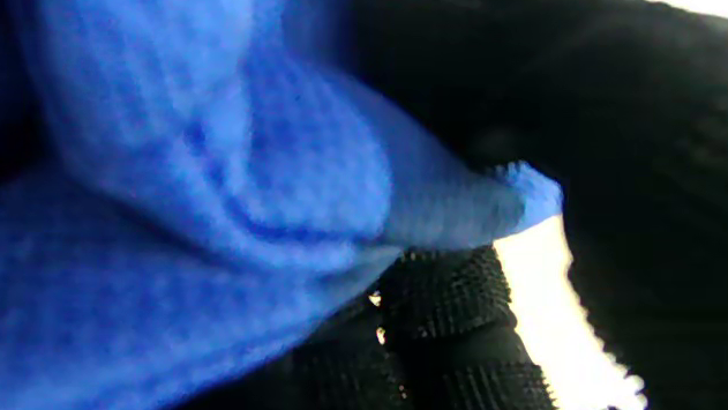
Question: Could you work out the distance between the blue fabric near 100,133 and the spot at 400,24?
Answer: 1.5 inches

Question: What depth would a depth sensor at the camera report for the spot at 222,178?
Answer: 2.7 inches

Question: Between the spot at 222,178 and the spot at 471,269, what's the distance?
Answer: 2.2 inches

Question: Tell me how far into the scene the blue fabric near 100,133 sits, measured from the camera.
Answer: 2.6 inches

